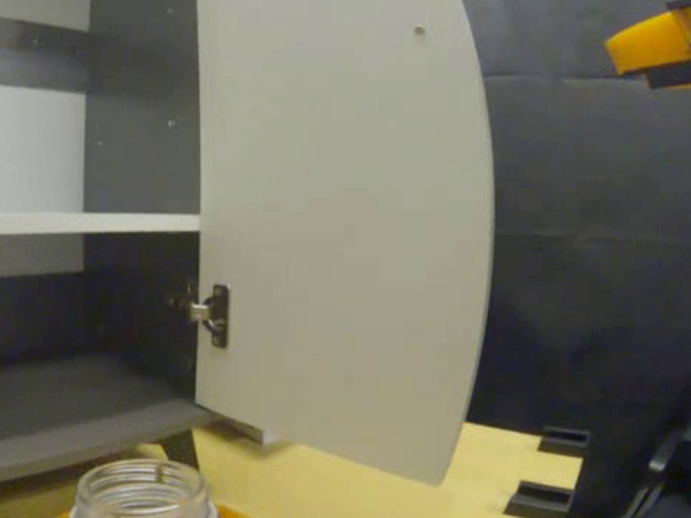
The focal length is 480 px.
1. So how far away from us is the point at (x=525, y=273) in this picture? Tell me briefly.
The point at (x=525, y=273) is at a depth of 37.2 in.
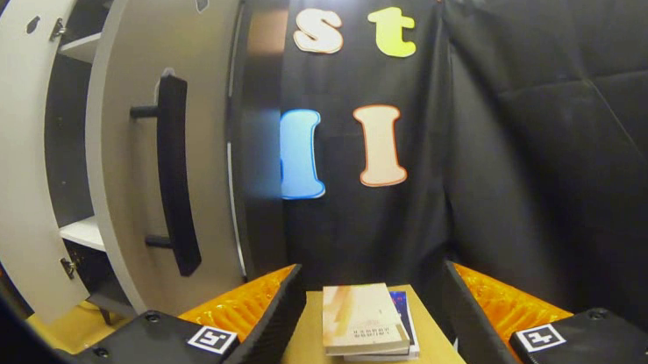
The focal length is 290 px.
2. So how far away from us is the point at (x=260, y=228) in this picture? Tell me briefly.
The point at (x=260, y=228) is at a depth of 18.5 in.
